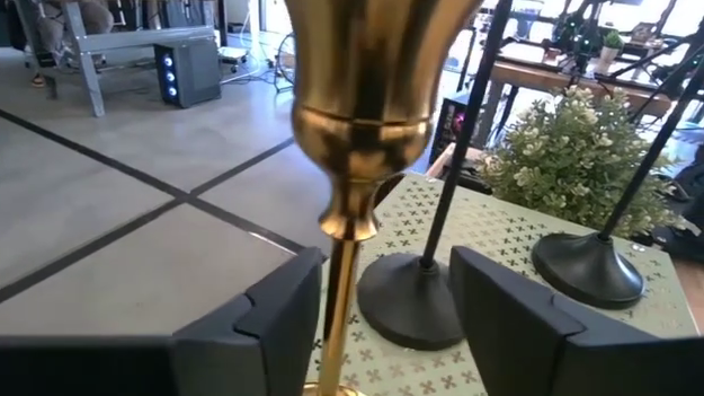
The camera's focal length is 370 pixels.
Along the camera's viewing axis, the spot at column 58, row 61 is 2.67 meters out.
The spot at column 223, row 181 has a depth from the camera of 2.15 meters.
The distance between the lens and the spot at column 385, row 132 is 0.06 meters.
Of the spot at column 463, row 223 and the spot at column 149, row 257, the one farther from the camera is the spot at column 149, row 257.
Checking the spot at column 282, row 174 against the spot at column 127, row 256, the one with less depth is the spot at column 127, row 256.
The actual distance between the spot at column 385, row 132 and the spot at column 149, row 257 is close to 1.74 meters.
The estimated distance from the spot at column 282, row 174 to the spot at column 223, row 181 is 0.35 meters.
